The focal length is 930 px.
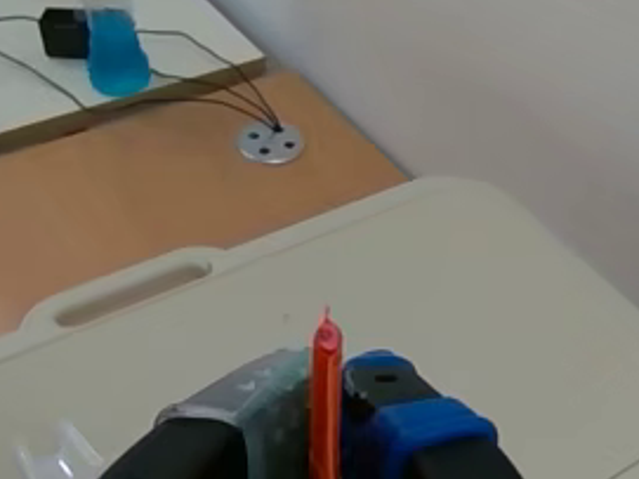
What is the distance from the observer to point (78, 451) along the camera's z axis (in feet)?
1.362

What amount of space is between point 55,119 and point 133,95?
0.300ft

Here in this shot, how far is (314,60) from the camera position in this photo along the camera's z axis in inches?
43.80

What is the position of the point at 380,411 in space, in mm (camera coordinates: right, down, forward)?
(7, 20, 105)

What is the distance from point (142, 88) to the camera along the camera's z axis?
1.113m

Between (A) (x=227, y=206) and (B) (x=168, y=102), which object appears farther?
(B) (x=168, y=102)

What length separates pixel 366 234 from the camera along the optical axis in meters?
0.640

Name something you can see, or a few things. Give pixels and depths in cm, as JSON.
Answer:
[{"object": "small bottle", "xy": [100, 8], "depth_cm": 107.5}]

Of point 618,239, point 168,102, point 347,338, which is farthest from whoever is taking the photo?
point 168,102

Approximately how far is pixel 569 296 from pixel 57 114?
67.4cm

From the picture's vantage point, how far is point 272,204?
0.990 m

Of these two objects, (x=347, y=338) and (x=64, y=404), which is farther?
(x=347, y=338)

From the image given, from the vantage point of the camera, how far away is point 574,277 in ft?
2.016

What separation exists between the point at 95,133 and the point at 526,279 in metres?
0.611

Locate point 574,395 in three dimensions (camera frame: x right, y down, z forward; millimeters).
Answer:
(154, 94, 542)

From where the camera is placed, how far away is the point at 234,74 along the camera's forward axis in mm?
1158

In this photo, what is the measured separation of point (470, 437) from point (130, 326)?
49.6cm

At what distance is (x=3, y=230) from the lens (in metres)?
0.951
